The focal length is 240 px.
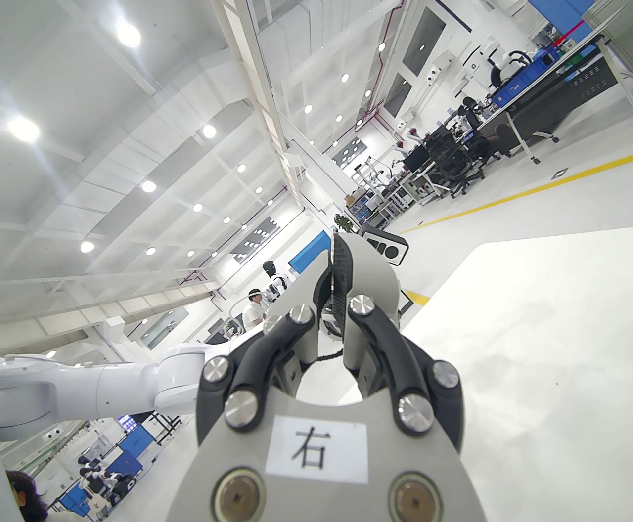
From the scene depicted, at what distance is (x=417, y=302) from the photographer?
237.7 centimetres

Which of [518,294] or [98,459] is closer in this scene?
[518,294]

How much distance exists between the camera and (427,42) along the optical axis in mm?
5514

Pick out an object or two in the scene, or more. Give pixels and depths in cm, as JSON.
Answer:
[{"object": "one-character label", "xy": [316, 450], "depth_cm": 5.7}]

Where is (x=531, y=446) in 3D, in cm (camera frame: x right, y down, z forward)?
(20.6, 19.1, 20.4)

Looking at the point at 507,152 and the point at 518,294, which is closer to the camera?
the point at 518,294

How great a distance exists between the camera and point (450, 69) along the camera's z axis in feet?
17.749

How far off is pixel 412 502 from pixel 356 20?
5262 millimetres

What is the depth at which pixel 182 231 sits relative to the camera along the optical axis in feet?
17.347

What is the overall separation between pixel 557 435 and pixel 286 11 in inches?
168.30

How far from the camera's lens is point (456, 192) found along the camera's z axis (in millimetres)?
4479

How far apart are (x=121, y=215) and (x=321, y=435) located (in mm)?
4951

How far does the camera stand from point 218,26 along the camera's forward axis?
2.524 metres

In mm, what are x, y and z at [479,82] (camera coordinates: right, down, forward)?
(2527, -2667, 3507)

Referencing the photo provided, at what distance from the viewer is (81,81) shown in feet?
6.630

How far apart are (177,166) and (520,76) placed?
183.49 inches

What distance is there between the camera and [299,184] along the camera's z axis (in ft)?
22.797

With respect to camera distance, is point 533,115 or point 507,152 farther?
point 507,152
